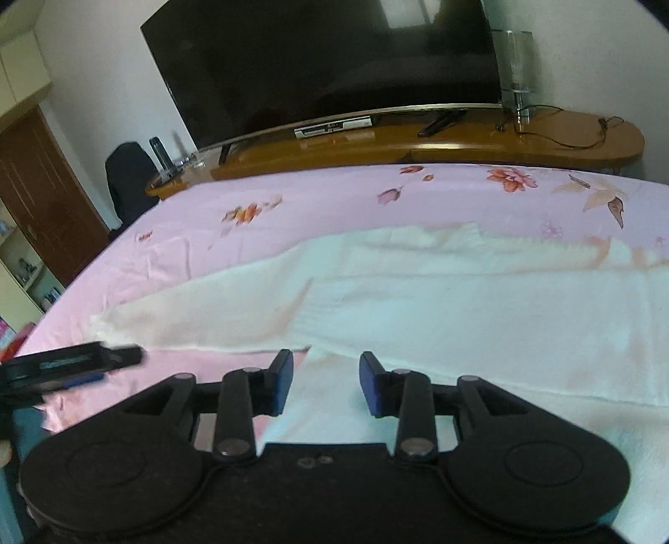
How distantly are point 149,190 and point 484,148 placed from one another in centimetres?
146.8

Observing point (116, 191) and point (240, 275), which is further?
point (116, 191)

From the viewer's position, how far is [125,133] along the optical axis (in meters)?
1.72

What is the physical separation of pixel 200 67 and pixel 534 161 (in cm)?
112.8

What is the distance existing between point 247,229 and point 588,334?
0.43 m

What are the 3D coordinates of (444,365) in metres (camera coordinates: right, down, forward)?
(0.085, 0.057, 0.205)

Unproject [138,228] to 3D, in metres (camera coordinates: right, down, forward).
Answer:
(-0.428, -0.129, 0.613)

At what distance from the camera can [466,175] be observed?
379mm

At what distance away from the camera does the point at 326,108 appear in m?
0.87

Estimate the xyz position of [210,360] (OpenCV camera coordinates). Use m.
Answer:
(-0.111, 0.073, 0.281)

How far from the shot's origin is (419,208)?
0.36 metres

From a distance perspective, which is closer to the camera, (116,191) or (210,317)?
(210,317)

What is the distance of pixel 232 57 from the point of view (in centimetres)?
82.3

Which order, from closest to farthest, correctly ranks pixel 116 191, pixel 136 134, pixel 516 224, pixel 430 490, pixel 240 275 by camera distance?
pixel 430 490 → pixel 516 224 → pixel 240 275 → pixel 136 134 → pixel 116 191

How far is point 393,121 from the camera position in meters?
0.84

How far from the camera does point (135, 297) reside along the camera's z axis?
41.0 cm

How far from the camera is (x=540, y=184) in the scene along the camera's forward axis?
12.60 inches

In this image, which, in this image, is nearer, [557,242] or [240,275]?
[557,242]

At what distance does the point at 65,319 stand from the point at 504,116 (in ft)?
3.92

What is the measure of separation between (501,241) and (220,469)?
30.9 cm

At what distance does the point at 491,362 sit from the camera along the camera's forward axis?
0.19 metres

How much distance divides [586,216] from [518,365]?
227 millimetres

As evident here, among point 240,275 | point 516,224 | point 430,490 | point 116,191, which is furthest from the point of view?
point 116,191
